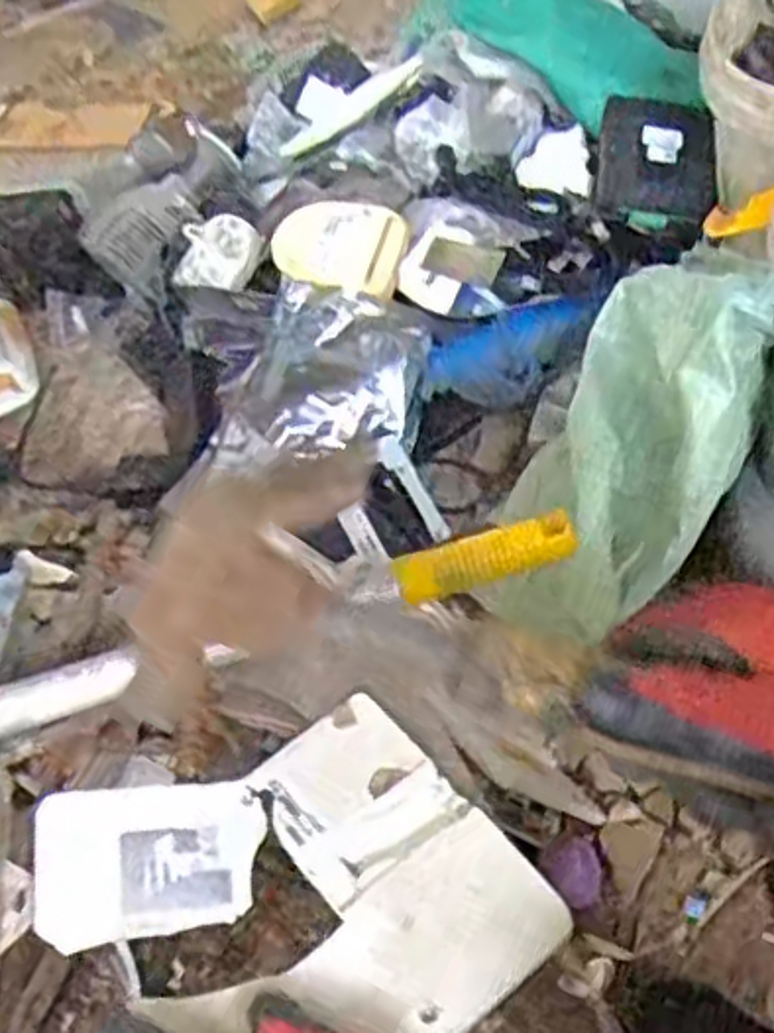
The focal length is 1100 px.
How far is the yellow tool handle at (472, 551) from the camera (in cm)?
62.7
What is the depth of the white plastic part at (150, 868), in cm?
56.1
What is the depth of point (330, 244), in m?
1.21
